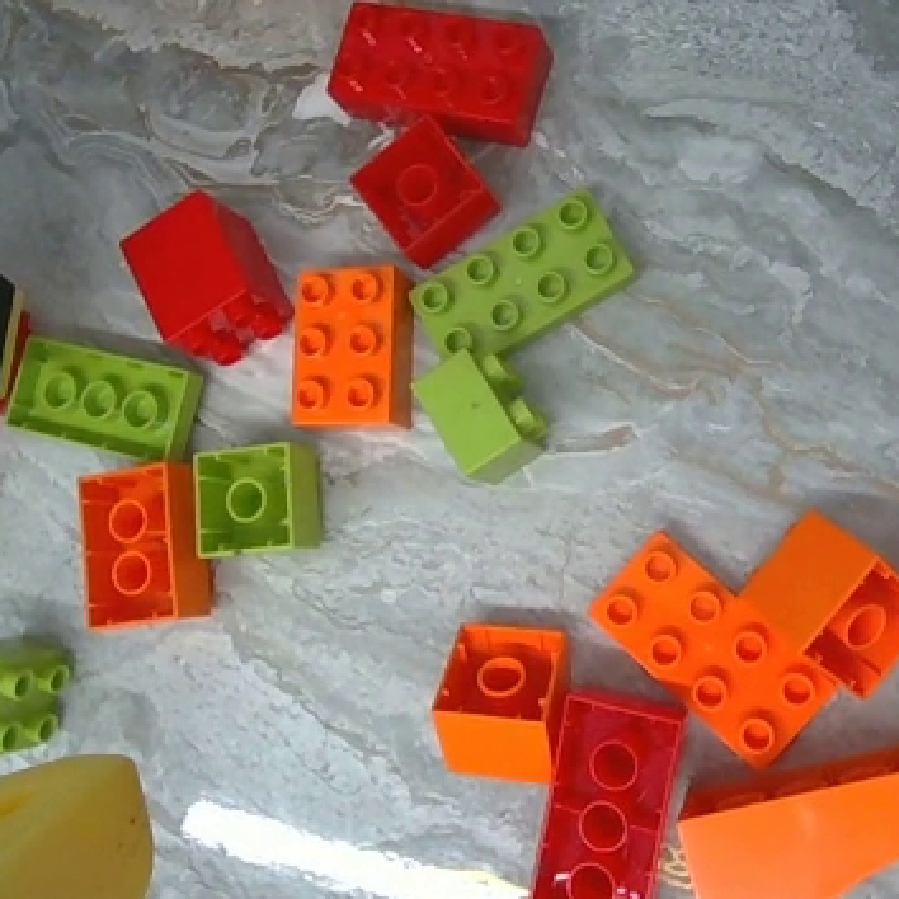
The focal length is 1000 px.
(1) From the wrist camera's view, which side of the orange brick at (354, 326) faces toward the gripper: left or right? Answer in JSON.
Solution: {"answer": "right"}
(2) If the photo is flipped horizontally, on which side of the long lime green brick at (562, 262) would the orange brick at (354, 326) appear: left or right? Answer in JSON.
Solution: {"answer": "right"}
